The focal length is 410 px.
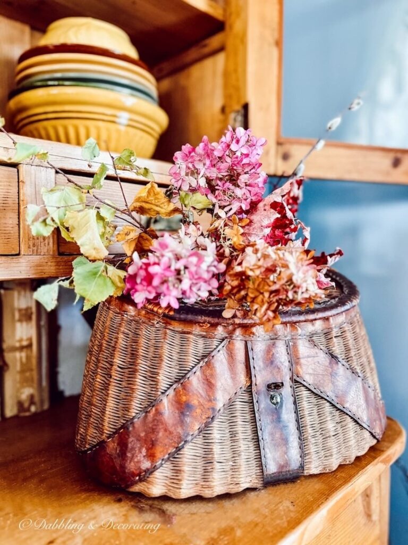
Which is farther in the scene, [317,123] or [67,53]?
[317,123]

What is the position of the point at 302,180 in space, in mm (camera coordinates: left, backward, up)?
(-194, -814, 181)

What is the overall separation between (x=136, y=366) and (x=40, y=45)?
608mm

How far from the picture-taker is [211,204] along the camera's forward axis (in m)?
0.56

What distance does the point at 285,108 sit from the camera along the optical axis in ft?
2.94

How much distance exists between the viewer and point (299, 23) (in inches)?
35.3

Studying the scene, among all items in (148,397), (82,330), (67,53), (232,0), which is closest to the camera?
(148,397)

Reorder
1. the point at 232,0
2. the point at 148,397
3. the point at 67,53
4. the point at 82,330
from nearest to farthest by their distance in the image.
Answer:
the point at 148,397, the point at 67,53, the point at 232,0, the point at 82,330

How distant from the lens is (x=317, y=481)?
54 cm

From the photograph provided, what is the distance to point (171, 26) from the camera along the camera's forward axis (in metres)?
0.94

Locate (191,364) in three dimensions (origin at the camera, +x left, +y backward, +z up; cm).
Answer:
(2, -50, -11)

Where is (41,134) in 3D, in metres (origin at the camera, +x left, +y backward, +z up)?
(0.30, -0.76, 0.25)

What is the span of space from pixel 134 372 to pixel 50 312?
0.50 metres

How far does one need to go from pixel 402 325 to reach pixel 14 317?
882 millimetres

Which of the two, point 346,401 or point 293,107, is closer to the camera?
point 346,401

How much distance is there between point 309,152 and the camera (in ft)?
2.33

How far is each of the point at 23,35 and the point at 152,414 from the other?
0.88m

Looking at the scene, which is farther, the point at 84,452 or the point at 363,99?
the point at 363,99

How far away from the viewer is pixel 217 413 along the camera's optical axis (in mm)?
489

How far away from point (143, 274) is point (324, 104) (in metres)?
0.74

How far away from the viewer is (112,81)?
0.73m

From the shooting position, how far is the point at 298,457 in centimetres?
52

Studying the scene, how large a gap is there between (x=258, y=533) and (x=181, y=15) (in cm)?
96
